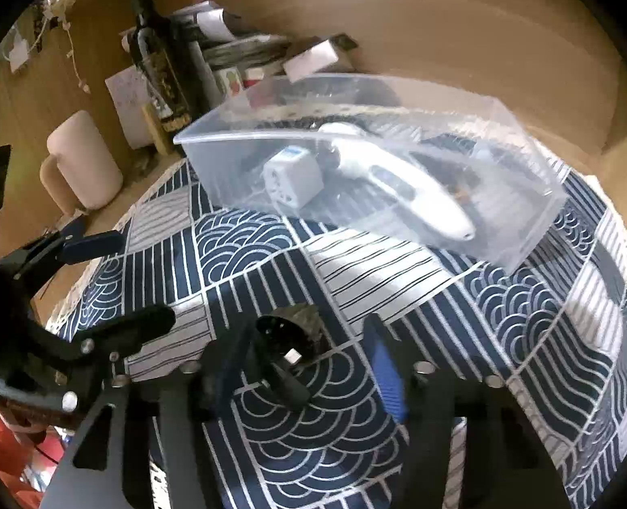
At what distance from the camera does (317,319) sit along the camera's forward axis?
5.22 inches

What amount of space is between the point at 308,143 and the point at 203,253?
11.2cm

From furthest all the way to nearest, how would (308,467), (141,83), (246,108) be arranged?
(141,83), (246,108), (308,467)

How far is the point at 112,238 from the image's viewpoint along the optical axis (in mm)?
146

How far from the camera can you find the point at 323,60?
23.4 centimetres

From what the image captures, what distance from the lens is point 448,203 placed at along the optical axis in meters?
0.12

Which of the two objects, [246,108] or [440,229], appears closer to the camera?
[440,229]

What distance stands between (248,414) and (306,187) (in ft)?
0.44

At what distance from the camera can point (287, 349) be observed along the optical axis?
121 mm

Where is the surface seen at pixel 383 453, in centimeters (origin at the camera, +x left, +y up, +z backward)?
(-3.4, -9.4, -8.7)

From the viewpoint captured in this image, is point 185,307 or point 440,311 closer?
point 440,311

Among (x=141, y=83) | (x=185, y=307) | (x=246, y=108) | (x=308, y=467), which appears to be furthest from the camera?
(x=141, y=83)

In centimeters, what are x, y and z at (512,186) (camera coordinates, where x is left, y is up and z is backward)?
(-9.9, 3.4, -9.2)

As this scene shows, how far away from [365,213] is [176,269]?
0.14 meters

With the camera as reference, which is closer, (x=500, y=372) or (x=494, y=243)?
(x=500, y=372)

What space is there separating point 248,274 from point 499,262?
171 millimetres

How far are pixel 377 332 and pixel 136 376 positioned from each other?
5.96 inches

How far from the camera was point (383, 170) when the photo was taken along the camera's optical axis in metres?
0.12

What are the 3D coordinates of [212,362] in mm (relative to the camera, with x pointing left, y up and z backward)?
(34, -37, -75)

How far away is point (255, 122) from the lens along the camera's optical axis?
24.1cm

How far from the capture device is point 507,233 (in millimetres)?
115

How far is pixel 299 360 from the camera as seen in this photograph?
12.1 cm

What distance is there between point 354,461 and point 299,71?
368mm
